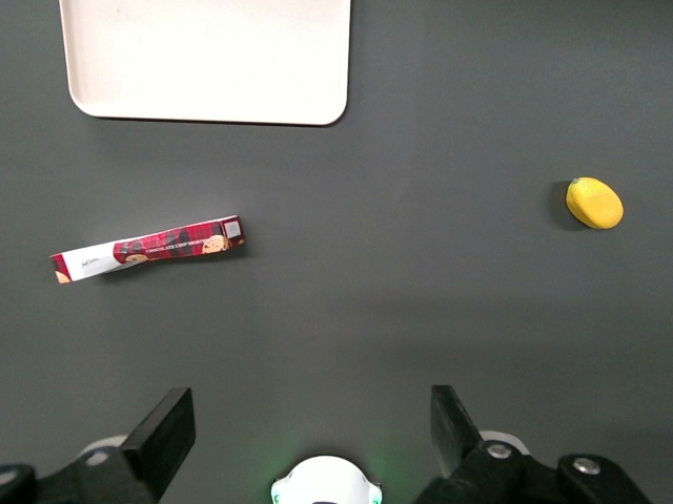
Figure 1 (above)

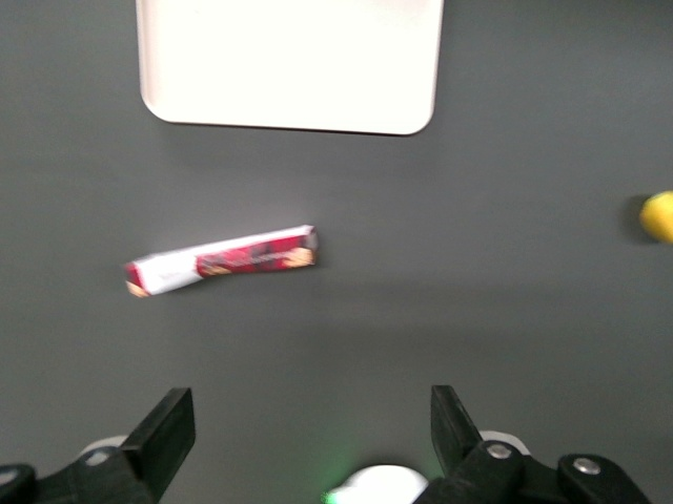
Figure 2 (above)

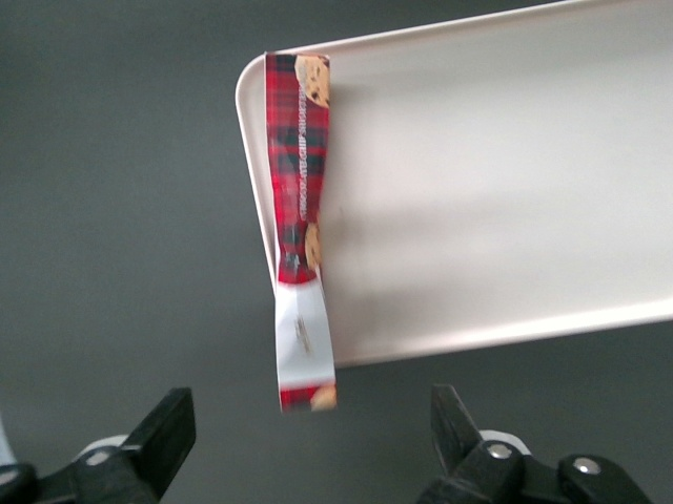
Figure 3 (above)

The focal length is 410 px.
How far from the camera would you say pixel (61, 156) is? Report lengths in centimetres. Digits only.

34.6

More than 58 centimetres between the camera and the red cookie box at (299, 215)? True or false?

False.

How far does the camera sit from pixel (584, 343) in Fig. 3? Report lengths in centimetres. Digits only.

36.8

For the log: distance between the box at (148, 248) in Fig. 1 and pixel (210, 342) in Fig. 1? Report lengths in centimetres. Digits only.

16.8

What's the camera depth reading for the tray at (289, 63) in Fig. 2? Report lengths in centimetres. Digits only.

48.2

